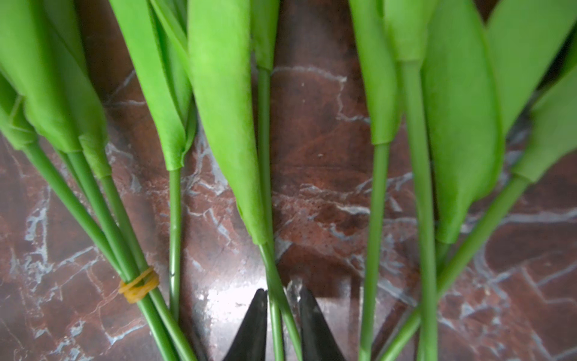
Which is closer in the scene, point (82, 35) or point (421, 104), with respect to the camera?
point (421, 104)

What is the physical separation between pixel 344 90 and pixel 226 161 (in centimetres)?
5.4

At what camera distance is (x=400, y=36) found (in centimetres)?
5.6

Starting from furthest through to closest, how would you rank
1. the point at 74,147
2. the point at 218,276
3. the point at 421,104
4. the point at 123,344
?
the point at 123,344, the point at 218,276, the point at 74,147, the point at 421,104

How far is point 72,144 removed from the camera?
0.273 ft

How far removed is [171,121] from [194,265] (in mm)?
71

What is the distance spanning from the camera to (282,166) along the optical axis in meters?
0.093

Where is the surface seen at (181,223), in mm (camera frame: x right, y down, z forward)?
(-52, 20, 107)

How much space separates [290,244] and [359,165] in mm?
47

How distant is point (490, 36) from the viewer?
5.8 centimetres

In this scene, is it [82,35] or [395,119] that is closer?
[395,119]

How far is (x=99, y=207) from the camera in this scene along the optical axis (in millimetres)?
90

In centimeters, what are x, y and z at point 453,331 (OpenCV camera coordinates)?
(7.8, 6.3, 9.1)

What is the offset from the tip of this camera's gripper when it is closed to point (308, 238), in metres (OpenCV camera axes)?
(0.014, -0.025, 0.002)

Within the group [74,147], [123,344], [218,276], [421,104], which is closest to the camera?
[421,104]

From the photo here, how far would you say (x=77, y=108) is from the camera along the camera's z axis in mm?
85

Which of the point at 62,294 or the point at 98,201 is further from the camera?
the point at 62,294

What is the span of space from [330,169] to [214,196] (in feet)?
0.188

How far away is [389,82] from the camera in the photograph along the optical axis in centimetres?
6.4

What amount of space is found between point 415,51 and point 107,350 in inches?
8.73

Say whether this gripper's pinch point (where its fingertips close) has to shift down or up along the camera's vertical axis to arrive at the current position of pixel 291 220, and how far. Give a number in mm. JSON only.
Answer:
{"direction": "up", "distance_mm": 34}

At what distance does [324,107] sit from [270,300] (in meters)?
0.089

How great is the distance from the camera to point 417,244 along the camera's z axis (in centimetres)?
8.7

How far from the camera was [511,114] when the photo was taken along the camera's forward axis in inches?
2.46

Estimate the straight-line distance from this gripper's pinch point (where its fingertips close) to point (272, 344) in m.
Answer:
0.035

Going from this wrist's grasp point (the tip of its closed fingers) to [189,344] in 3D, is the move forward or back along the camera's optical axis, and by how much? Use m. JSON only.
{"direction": "forward", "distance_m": 0.026}

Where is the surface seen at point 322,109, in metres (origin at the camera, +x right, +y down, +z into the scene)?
(0.017, -0.029, 0.085)
